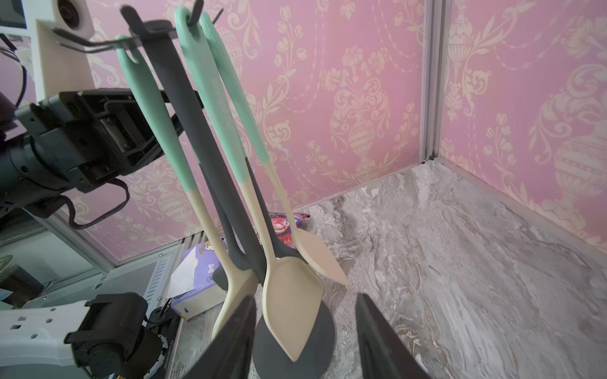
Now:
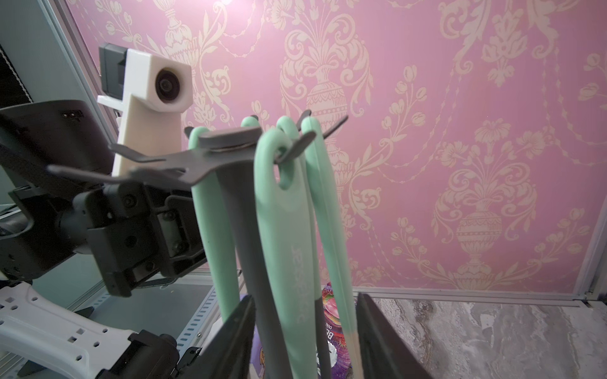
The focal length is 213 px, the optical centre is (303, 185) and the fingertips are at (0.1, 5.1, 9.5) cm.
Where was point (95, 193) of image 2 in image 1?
[36, 106]
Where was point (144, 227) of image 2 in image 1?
[91, 134]
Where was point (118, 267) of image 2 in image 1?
[82, 158]
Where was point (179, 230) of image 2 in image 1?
[122, 134]
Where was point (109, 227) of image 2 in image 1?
[62, 128]
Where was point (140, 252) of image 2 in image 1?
[94, 152]
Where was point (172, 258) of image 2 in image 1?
[125, 153]
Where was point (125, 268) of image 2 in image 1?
[89, 164]
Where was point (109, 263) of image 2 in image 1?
[72, 156]
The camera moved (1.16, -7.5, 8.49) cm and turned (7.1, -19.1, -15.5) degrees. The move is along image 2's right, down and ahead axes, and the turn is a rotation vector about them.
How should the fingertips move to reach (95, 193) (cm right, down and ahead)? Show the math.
In image 1: (36, 106)
Lens distortion: small
Corrected for the turn = (36, 106) rotated by (-7.1, 19.1, 15.5) degrees = (191, 109)
Shift in x = 191 - 95 = 96 px
Pixels from centre = 191 - 303 = -112 px
Depth = (focal length * move right - pixels from centre * move ahead) / shift = (213 * 1.16 - (-112) * 8.49) / 96 = (247.08 - (-950.88)) / 96 = 1197.96 / 96 = 12.5 cm
Right of the camera = (x - centre x) * depth / focal length = (95 - 303) * 12.5 / 213 = -12.2 cm
Down from the camera = (y - centre y) * depth / focal length = (193 - 185) * 12.5 / 213 = 0.5 cm
From the fingertips = (right, down, depth) - fingertips = (-12.2, 0.5, 12.5) - (0.1, 5.1, 9.5) = (-12.3, -4.6, 3.0) cm
Between the fingers? no
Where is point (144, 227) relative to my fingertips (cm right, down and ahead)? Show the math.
In image 1: (91, 134)
Lens distortion: small
Corrected for the turn = (91, 134) rotated by (-7.1, 19.1, 15.5) degrees = (215, 135)
Shift in y = 135 - 227 = -92 px
Pixels from centre = 135 - 185 = -50 px
Depth = (focal length * move down - pixels from centre * move ahead) / shift = (213 * (-7.5) - (-50) * 8.49) / (-92) = (-1597.5 - (-424.5)) / (-92) = -1173 / (-92) = 12.8 cm
Right of the camera = (x - centre x) * depth / focal length = (144 - 303) * 12.8 / 213 = -9.6 cm
Down from the camera = (y - centre y) * depth / focal length = (227 - 185) * 12.8 / 213 = 2.5 cm
From the fingertips = (right, down, depth) - fingertips = (-9.6, 2.5, 12.8) - (0.1, 5.1, 9.5) = (-9.7, -2.6, 3.3) cm
Between the fingers? no
